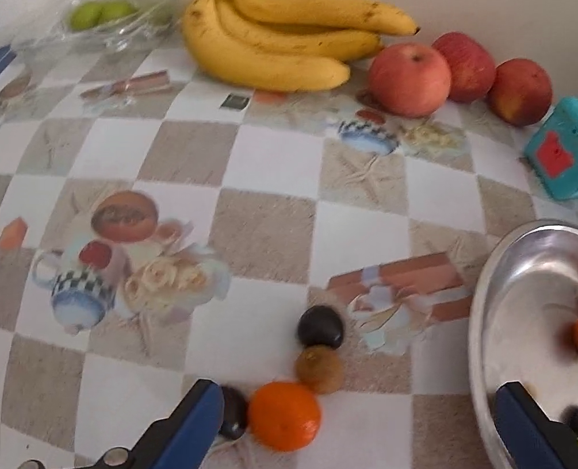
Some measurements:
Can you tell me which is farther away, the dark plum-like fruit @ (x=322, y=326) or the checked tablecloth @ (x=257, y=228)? checked tablecloth
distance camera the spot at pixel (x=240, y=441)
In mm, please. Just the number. 166
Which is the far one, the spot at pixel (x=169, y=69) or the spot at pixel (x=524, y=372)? spot at pixel (x=169, y=69)
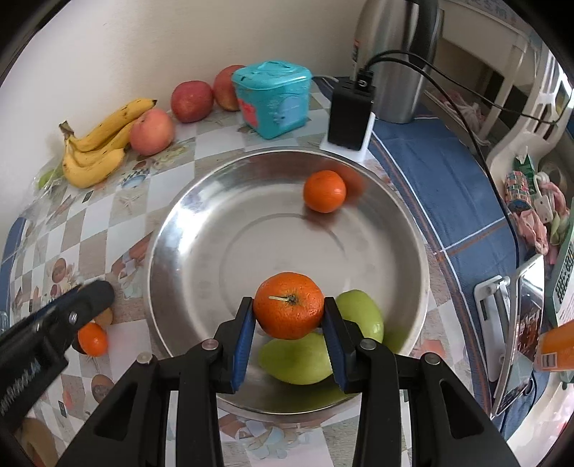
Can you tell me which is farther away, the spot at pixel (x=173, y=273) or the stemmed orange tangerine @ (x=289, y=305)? spot at pixel (x=173, y=273)
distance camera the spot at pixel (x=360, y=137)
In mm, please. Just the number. 187
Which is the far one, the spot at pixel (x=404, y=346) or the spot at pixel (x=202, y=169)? spot at pixel (x=202, y=169)
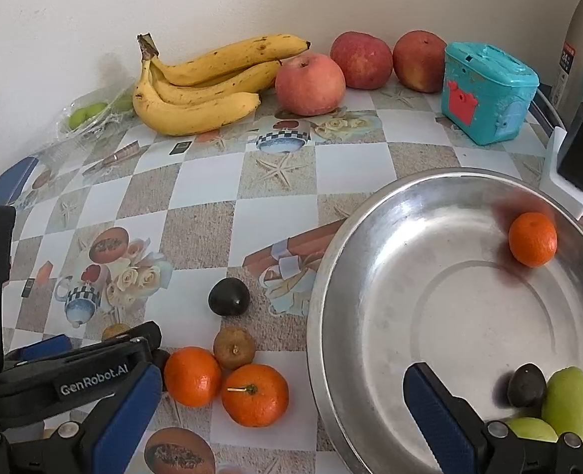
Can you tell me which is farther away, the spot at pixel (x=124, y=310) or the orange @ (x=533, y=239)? spot at pixel (x=124, y=310)
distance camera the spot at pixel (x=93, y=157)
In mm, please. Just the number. 368
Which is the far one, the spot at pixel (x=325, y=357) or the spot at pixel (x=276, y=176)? spot at pixel (x=276, y=176)
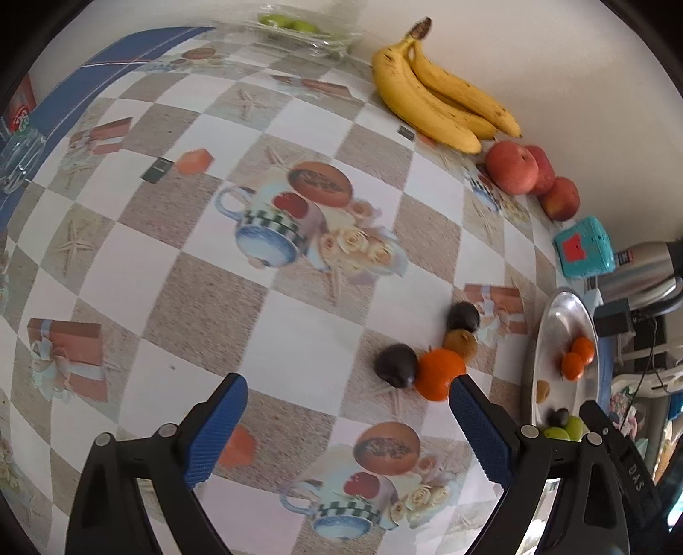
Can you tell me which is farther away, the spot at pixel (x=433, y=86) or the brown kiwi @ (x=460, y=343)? spot at pixel (x=433, y=86)
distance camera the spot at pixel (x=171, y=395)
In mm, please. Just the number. 123
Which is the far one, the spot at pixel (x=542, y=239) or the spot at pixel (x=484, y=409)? spot at pixel (x=542, y=239)
